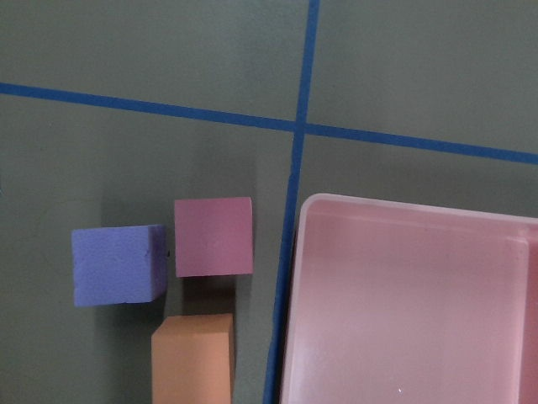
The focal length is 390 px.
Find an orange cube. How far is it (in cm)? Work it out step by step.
Position in the image: (191, 345)
Endpoints: (152, 358), (233, 358)
Size in pixels = 233 − 152 = 81 px
Physical size ≈ 6.1 cm
Depth = focal length × physical size ÷ size in pixels = 390 × 6.1 ÷ 81 = 29.4 cm
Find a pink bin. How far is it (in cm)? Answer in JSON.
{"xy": [414, 309], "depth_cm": 36.6}
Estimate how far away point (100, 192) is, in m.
0.363
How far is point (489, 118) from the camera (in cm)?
37.9
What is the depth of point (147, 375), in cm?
35.7
